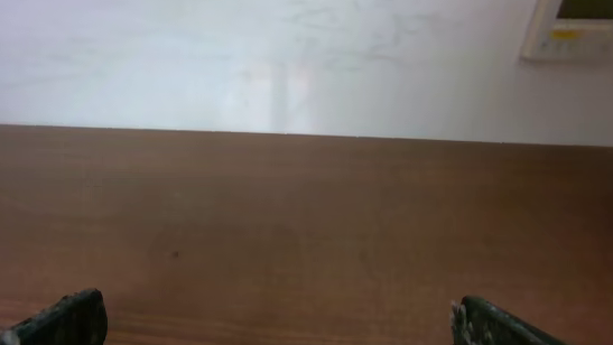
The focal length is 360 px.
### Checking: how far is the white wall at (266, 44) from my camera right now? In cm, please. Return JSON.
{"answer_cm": 55.7}

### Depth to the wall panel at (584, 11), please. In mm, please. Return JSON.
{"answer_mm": 534}

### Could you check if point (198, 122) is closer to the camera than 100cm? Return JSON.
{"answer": true}

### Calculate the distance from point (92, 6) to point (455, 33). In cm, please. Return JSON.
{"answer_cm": 54.3}

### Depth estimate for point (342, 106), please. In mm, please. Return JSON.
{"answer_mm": 607}

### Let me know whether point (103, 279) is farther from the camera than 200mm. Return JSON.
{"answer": true}

